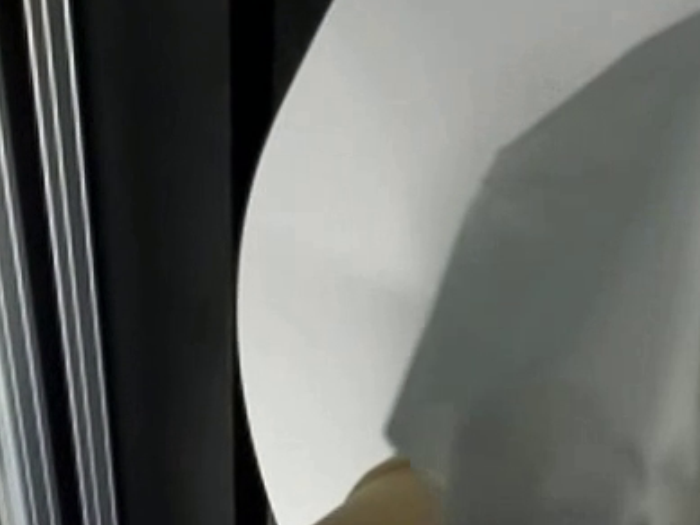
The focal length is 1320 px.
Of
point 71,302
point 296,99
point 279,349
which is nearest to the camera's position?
point 296,99

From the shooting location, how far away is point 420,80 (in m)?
0.27

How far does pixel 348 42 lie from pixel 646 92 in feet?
0.35

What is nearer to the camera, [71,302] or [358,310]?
[358,310]

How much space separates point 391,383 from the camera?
0.31m

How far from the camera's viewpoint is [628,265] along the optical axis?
0.549ft

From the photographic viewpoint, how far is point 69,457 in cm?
40.8

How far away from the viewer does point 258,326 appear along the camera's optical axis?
1.112ft

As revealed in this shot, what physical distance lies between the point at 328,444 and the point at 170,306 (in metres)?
0.07

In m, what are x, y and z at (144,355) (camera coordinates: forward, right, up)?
(0.390, -0.061, -0.028)

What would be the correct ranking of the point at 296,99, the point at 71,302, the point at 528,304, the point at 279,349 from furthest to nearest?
the point at 71,302, the point at 279,349, the point at 296,99, the point at 528,304

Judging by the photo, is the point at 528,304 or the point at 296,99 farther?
the point at 296,99

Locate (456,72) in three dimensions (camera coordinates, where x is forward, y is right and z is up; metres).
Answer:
(0.260, 0.020, 0.036)

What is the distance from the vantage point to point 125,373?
0.40 meters

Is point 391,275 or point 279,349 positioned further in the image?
point 279,349

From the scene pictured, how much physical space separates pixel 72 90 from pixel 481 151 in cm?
12.4

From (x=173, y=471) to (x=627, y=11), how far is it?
9.14 inches

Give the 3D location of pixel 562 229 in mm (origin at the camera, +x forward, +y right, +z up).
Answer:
(174, 28, 4)

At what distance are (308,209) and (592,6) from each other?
9.4 cm

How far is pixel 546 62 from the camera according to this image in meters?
0.24

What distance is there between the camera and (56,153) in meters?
0.35

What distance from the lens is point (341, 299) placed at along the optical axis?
312 mm
